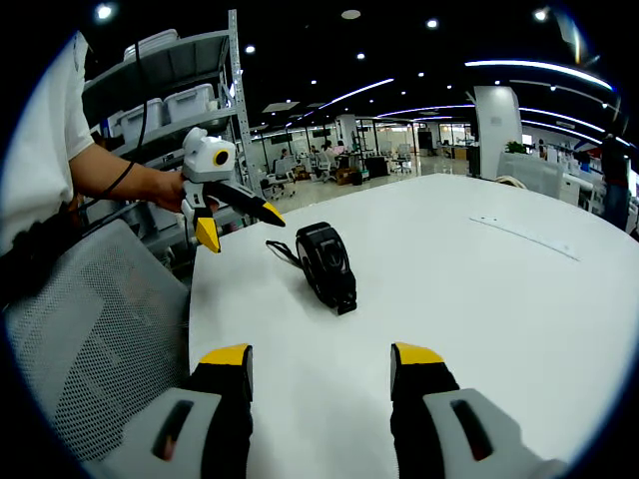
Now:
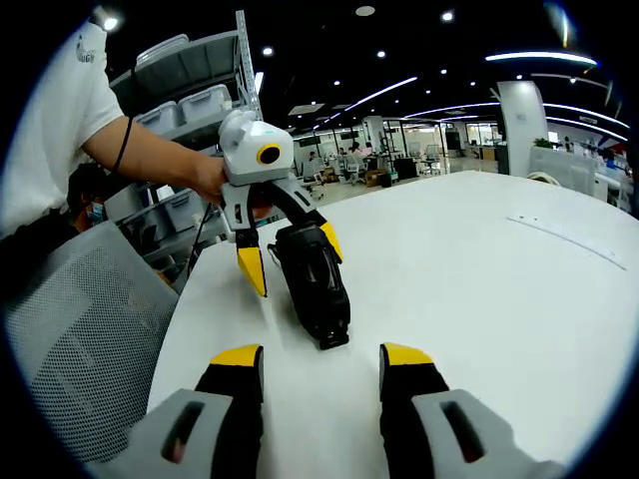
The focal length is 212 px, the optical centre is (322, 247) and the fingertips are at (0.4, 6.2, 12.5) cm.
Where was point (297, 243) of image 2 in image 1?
[315, 240]
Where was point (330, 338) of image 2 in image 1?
[344, 306]
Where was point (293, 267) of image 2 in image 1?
[314, 256]
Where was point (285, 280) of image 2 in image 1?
[300, 270]
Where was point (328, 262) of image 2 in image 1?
[343, 252]
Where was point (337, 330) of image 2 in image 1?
[348, 300]
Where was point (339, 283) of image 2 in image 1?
[348, 267]
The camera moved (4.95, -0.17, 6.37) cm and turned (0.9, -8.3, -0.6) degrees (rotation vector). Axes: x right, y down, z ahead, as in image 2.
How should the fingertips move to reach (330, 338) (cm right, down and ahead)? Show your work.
In image 1: (344, 306)
Lens distortion: small
Without the rotation = (344, 306) rotated by (-0.9, 8.3, 0.6) degrees = (375, 312)
Parallax in x = 375 - 330 = 45 px
Pixels from centre = 375 - 322 = 53 px
Depth = (focal length * move right - pixels from centre * move ahead) / parallax = (212 * 4.95 - 53 * 6.37) / 45 = (1049.4 - 337.61) / 45 = 711.79 / 45 = 15.8 cm
Right of the camera: about 0.7 cm
Down from the camera: about 7.3 cm
From the fingertips = (right, down, depth) - fingertips = (0.7, 7.3, 15.8) - (0.4, 6.2, 12.5) = (0.3, 1.1, 3.3) cm
Would the fingertips close on that exact spot? no
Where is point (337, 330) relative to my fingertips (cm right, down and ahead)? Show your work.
In image 1: (348, 300)
Lens distortion: small
Without the rotation = (348, 300) rotated by (-0.9, 8.3, 0.6) degrees = (380, 306)
Parallax in x = 380 - 337 = 43 px
Pixels from centre = 380 - 322 = 58 px
Depth = (focal length * move right - pixels from centre * move ahead) / parallax = (212 * 4.95 - 58 * 6.37) / 43 = (1049.4 - 369.46) / 43 = 679.94 / 43 = 15.8 cm
Right of the camera: about 1.2 cm
Down from the camera: about 6.6 cm
From the fingertips = (right, down, depth) - fingertips = (1.2, 6.6, 15.8) - (0.4, 6.2, 12.5) = (0.8, 0.4, 3.3) cm
Would the fingertips close on that exact spot? no
